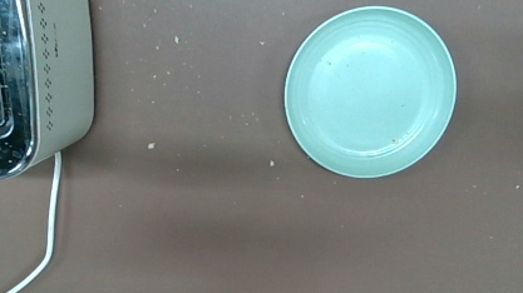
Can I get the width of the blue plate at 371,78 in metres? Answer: 0.197 m
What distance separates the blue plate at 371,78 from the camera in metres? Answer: 0.571 m
